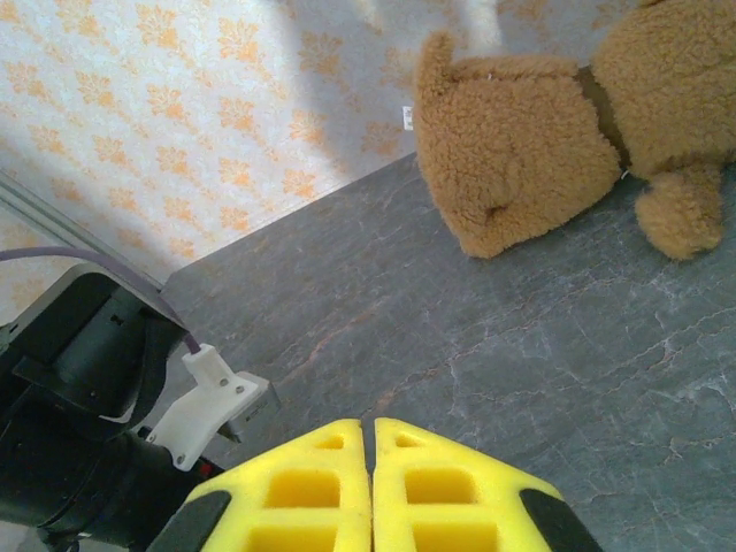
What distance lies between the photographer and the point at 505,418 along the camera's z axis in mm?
285

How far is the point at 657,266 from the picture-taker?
0.943 ft

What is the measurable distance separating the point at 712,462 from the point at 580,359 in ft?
0.274

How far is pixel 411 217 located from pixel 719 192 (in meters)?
0.273

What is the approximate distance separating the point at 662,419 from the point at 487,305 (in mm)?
143

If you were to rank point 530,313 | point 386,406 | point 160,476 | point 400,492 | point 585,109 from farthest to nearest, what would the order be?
point 386,406 → point 530,313 → point 585,109 → point 160,476 → point 400,492

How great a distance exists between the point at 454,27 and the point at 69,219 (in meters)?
0.703

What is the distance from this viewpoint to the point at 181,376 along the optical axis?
1.882ft

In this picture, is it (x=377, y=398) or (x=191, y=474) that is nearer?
(x=191, y=474)

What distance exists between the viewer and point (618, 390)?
0.256 meters

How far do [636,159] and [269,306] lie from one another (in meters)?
0.410

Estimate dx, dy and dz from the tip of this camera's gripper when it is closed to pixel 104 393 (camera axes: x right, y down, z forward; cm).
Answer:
(-13.7, 2.6, 13.3)

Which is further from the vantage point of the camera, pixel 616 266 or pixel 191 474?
pixel 616 266

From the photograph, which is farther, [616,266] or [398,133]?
[398,133]

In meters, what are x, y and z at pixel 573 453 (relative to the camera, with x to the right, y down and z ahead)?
(0.112, 0.101, 0.249)

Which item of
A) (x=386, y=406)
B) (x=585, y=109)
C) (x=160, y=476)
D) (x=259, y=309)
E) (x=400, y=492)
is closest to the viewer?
(x=400, y=492)

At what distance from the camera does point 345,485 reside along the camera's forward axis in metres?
0.066

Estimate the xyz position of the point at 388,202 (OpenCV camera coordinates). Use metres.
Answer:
(0.018, -0.082, 0.536)

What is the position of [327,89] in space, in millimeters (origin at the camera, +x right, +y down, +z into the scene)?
(-54, -218, 534)

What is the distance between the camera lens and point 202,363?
317mm

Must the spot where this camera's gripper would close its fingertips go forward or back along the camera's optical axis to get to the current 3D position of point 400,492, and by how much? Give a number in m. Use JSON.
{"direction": "back", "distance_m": 0.030}

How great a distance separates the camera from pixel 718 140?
0.276 metres

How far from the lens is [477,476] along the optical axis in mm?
69

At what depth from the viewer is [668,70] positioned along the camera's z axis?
0.873 feet

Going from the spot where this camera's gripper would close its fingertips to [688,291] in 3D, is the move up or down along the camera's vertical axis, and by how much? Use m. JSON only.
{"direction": "up", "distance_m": 0.024}

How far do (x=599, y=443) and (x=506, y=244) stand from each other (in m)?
0.165

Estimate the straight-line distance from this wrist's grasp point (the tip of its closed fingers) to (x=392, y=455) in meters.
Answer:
0.020
